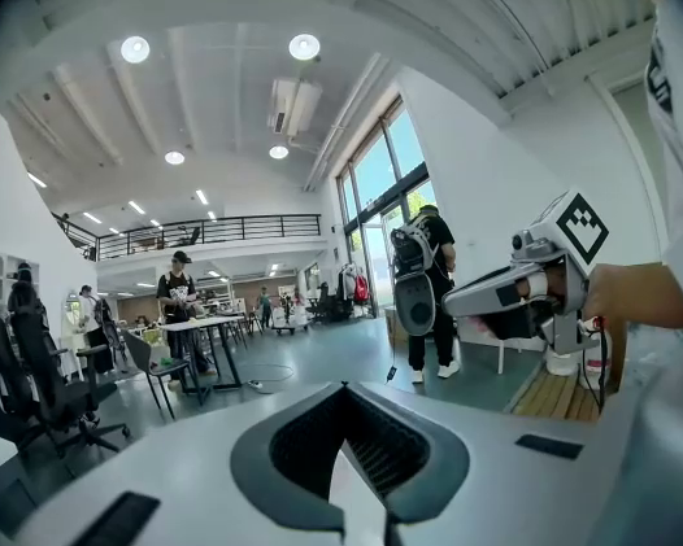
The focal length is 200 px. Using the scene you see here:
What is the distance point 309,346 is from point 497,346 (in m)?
2.699

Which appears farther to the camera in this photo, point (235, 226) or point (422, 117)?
point (235, 226)

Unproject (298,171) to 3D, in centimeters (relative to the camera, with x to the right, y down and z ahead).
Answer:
(-148.7, -345.9, 624.9)

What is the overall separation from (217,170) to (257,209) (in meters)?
2.042

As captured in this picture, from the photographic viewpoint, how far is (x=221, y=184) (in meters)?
5.671

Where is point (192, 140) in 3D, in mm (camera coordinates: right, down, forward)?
(-4392, -3966, 4422)

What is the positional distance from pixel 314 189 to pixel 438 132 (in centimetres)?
489.1

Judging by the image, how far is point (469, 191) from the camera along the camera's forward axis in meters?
2.021

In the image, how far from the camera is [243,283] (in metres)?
5.832

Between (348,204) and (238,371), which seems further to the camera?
(348,204)

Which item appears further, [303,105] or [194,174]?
[194,174]

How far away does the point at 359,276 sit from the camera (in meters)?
4.789

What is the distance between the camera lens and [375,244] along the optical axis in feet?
15.824

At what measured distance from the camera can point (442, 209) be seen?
2.428 meters

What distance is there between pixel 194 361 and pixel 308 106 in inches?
203.44

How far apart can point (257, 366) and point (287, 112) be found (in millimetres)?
5094

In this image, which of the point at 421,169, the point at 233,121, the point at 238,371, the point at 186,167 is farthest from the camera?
the point at 186,167

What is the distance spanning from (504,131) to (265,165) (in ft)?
21.488

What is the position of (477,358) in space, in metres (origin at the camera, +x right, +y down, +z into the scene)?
(1.338, 0.836, 1.582)

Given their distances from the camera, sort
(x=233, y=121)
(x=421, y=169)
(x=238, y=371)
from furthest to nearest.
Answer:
1. (x=233, y=121)
2. (x=421, y=169)
3. (x=238, y=371)

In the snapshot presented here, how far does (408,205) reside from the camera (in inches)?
136.17

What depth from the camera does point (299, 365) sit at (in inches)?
90.83

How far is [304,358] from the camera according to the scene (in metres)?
2.539
